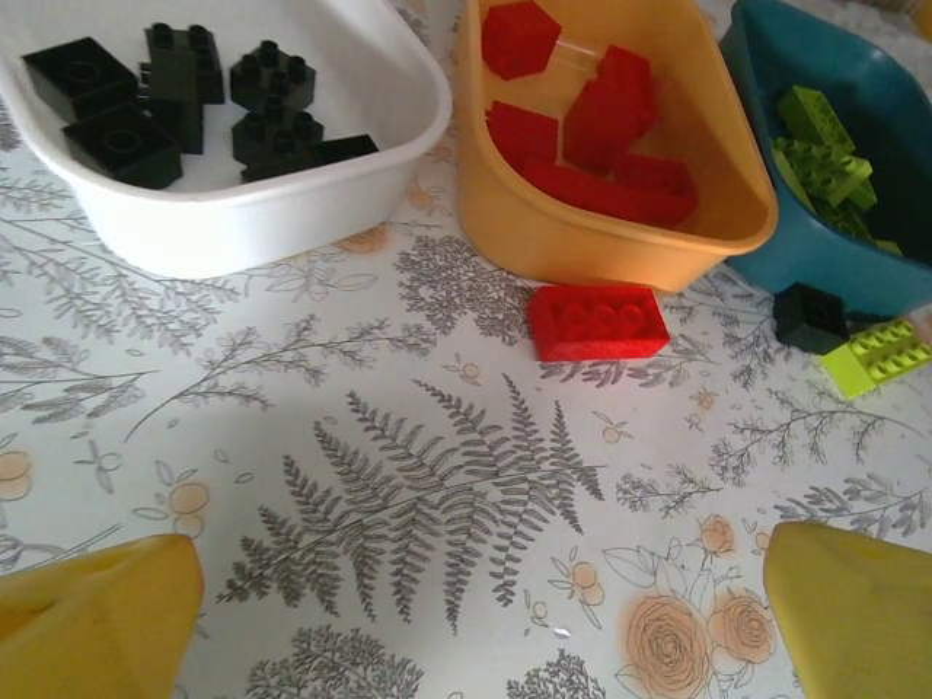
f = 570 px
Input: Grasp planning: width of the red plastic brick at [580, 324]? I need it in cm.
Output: 4 centimeters
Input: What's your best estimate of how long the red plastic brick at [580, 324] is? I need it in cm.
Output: 7 centimeters
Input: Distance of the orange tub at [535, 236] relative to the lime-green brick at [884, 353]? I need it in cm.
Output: 23 centimeters
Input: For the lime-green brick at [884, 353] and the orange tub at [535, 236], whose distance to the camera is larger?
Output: the lime-green brick
